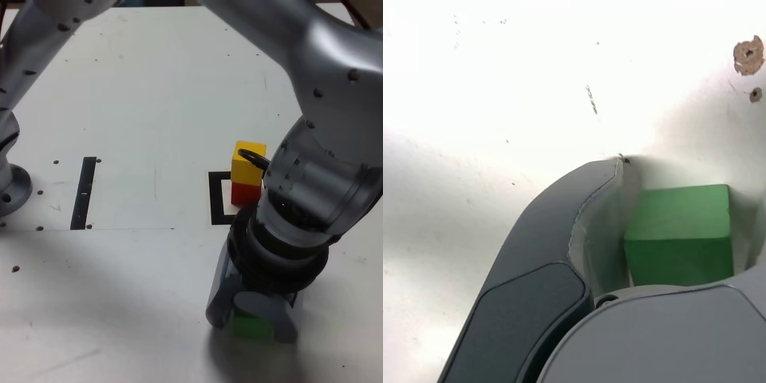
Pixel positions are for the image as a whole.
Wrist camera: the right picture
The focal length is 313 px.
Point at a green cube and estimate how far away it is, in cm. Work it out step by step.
Pixel: (678, 235)
Edges: (624, 239), (731, 233)
Size in the image = sqrt((731 - 624)^2 + (239 - 233)^2) = 107 px
Physical size: about 3.9 cm
Depth = focal length * physical size / size in the image = 313 * 3.9 / 107 = 11.4 cm
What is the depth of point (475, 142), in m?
0.164
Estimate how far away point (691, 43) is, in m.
0.115
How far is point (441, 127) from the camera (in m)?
0.165
